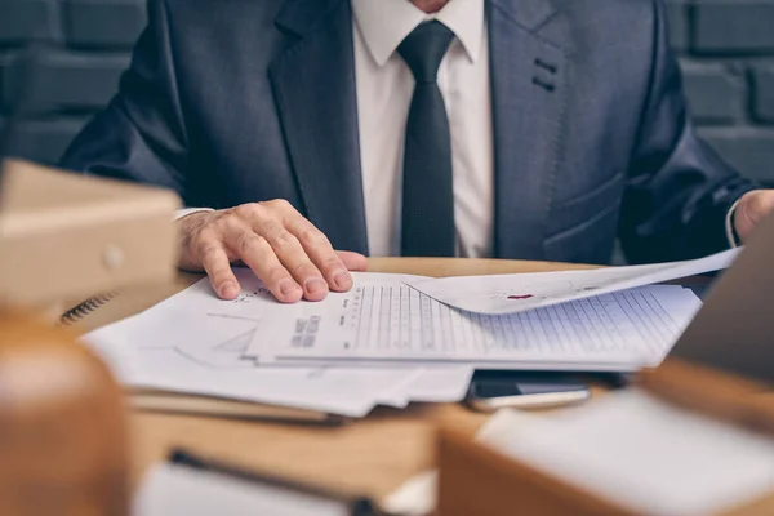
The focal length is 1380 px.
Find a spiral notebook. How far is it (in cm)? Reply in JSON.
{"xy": [179, 401], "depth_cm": 84.6}
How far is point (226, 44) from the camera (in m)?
1.50
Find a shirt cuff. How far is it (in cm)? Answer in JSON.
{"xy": [730, 226], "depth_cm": 132.3}
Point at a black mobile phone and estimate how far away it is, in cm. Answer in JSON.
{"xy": [525, 391], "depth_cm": 85.6}
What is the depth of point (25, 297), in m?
0.62
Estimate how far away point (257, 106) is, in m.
1.49
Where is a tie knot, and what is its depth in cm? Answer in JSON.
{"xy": [426, 49], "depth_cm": 144.2}
